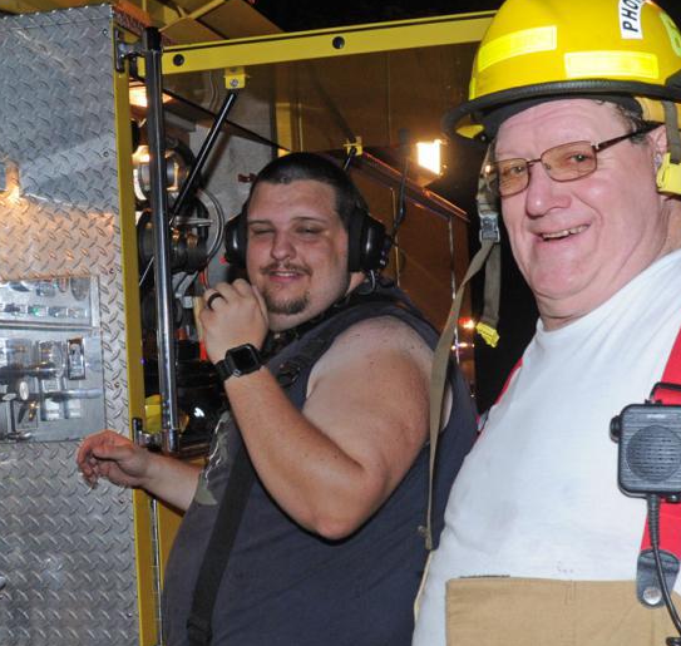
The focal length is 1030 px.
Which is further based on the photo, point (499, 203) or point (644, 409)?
point (499, 203)

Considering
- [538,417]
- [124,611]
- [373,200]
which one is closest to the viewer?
[538,417]

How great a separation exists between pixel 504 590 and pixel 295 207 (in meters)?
1.94

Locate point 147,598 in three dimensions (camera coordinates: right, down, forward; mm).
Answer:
(-635, 910, 3405)

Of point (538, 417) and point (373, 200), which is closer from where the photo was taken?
point (538, 417)

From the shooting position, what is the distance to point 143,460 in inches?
132

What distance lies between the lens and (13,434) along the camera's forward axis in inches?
138

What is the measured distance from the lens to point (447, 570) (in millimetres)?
1859

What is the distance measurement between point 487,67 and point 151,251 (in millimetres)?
2041

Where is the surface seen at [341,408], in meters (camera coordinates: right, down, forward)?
(0.00, 0.22, 2.70)

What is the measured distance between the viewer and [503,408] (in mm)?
1995

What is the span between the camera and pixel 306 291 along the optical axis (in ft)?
10.9

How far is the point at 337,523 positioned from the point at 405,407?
0.37 metres

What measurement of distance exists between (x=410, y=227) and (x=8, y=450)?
396cm

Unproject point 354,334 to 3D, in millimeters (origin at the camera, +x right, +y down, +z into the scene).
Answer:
(40, 33, 2920)

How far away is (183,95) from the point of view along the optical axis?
3.89m

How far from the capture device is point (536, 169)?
6.39ft

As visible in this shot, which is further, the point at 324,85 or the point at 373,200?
the point at 373,200

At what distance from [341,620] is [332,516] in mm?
335

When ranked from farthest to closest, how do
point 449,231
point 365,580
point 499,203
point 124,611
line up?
point 449,231
point 124,611
point 365,580
point 499,203

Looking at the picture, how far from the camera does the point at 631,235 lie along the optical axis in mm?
1861

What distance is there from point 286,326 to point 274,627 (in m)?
1.03

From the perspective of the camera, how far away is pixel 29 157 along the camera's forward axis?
3.59m
